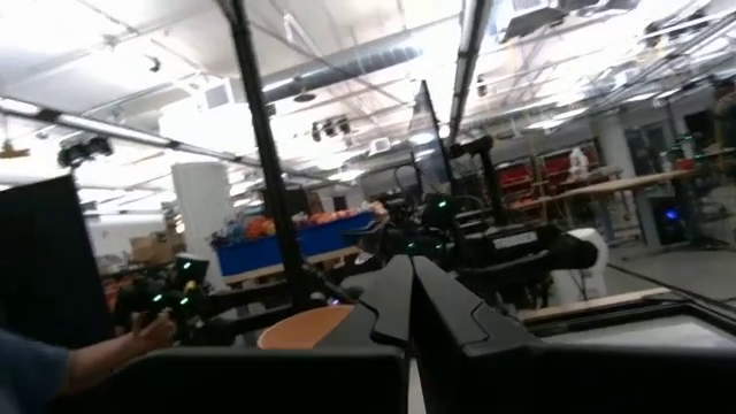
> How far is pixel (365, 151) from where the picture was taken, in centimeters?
Estimated at 563cm.
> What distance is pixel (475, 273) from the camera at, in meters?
Approximately 0.76m.
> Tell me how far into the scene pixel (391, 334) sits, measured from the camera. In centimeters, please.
Roughly 6cm.
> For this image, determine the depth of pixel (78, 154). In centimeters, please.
436cm.
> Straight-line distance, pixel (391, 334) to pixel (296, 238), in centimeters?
approx 83cm
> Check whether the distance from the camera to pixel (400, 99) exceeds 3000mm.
Yes.
